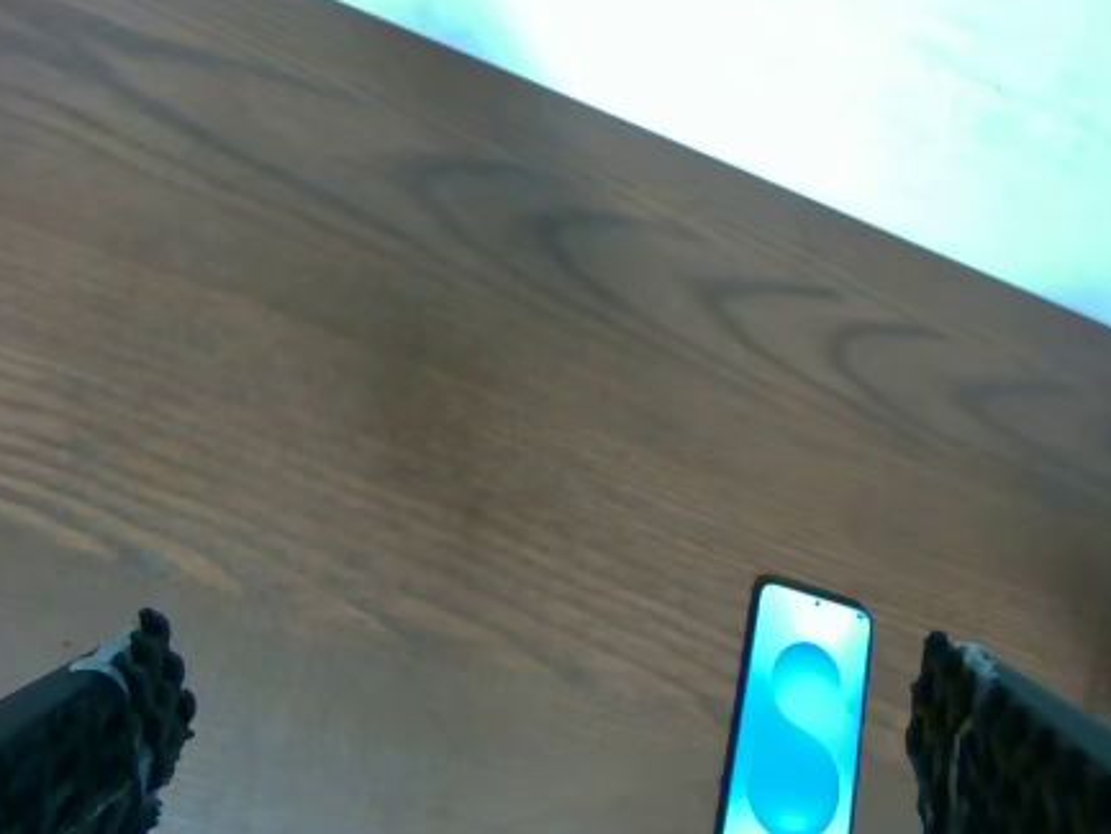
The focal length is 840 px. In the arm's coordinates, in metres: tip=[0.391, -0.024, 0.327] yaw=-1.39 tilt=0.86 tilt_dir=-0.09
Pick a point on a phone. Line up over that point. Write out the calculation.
Phone: pixel (809, 640)
Spot straight below the gripper: (333, 704)
Gap right in the picture ≈ 0.256 m
Gap up in the picture ≈ 0.039 m
Picture right, in the arm's axes = (cos(yaw), sin(yaw)) = (cos(-1.39), sin(-1.39)) = (0.180, -0.984)
Picture up, in the arm's axes = (-sin(yaw), cos(yaw)) = (0.984, 0.180)
Move = gap right × picture right + gap up × picture up = 0.256 × (0.180, -0.984) + 0.039 × (0.984, 0.180) = (0.084, -0.245) m
Goal = tip + move = (0.391, -0.024) + (0.084, -0.245) = (0.475, -0.269) m
Distance to move = √(0.084² + (-0.245)²) = 0.259 m
Lined up to begin with (within 0.02 m)? 0.259 ≥ 0.02, so no
